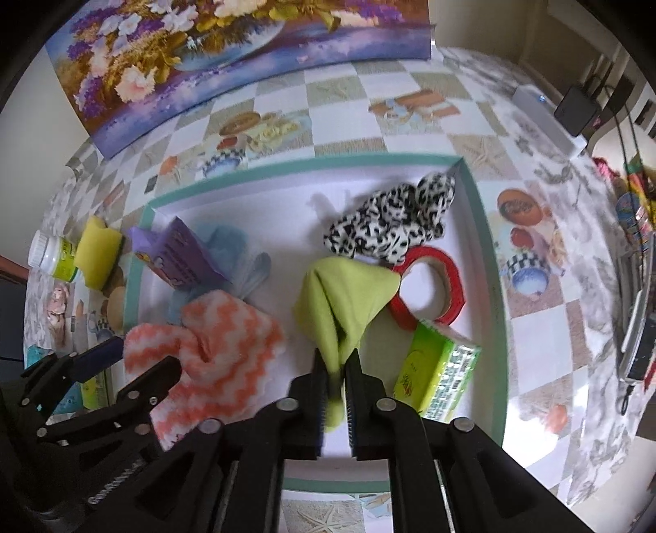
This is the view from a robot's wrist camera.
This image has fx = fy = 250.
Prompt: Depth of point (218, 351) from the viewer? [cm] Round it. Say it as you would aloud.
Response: Thirteen centimetres

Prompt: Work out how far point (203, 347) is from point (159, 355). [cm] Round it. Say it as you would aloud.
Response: Four centimetres

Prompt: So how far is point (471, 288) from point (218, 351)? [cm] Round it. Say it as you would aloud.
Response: Seventeen centimetres

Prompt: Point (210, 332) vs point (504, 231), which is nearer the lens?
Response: Point (210, 332)

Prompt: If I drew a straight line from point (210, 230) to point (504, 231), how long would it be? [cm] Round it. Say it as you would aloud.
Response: Twenty-four centimetres

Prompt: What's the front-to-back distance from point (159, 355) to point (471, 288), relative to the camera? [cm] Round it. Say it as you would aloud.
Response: Two centimetres

